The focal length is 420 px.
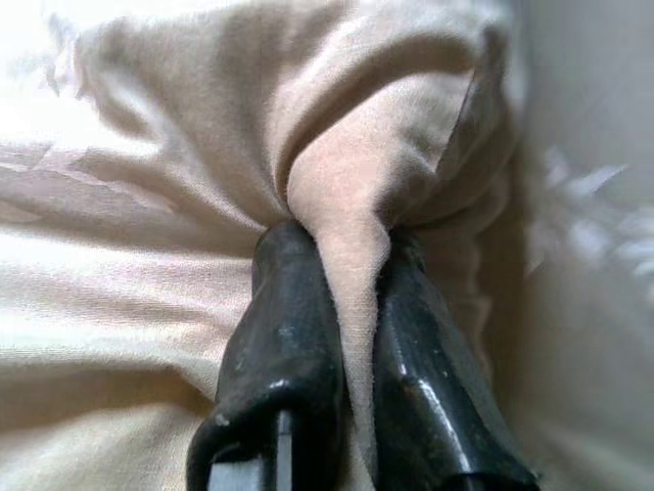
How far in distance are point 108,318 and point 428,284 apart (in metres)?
0.070

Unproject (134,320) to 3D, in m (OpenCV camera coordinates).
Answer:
(-0.042, 0.018, 0.091)

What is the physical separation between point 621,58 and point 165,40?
25.4cm

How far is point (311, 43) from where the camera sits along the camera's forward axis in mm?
80

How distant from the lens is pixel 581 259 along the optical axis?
0.647 feet

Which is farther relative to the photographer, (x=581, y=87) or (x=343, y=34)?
(x=581, y=87)

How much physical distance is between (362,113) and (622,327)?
7.34 inches

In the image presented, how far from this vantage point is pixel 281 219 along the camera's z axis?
8.9 cm

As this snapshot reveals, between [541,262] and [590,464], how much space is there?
9.0 centimetres

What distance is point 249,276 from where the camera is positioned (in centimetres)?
10.0

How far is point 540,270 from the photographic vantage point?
19.6cm

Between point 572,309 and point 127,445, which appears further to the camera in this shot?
point 572,309

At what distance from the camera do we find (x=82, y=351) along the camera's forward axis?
0.082 metres

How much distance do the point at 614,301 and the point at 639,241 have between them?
33 millimetres

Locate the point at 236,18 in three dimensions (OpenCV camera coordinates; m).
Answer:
(-0.017, -0.043, 0.079)

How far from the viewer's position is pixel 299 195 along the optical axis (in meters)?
0.075

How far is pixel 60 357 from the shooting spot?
0.264ft

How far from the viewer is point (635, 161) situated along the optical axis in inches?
8.27

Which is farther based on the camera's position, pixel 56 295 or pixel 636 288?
pixel 636 288

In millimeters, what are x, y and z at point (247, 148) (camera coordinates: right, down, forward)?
(-17, -19, 87)
